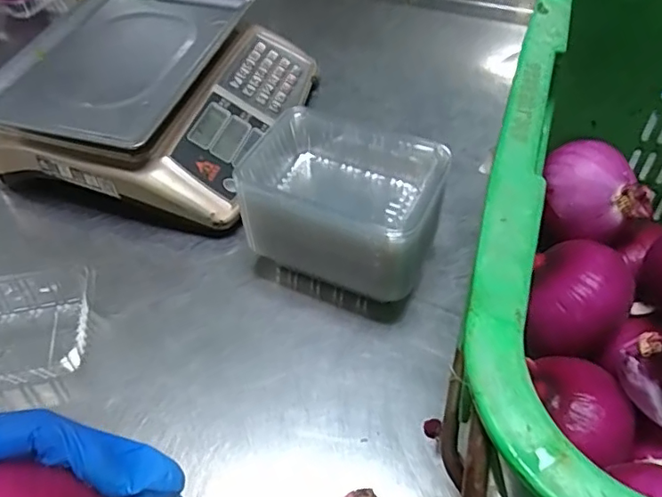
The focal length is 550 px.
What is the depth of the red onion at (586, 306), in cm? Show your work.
Edge pixels: (579, 240), (579, 357)
Actual size: about 9.5 cm
Size in pixels = 357 - 240 = 117 px
Distance from the camera = focal length * actual size / size in pixels = 550 * 9.5 / 117 = 44.7 cm
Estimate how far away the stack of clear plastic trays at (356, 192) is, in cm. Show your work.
Edge pixels: (233, 175), (436, 229)
Actual size: about 21.6 cm
Size in pixels = sqrt((436 - 233)^2 + (229 - 175)^2) = 210 px
Distance from the camera = focal length * actual size / size in pixels = 550 * 21.6 / 210 = 56.6 cm
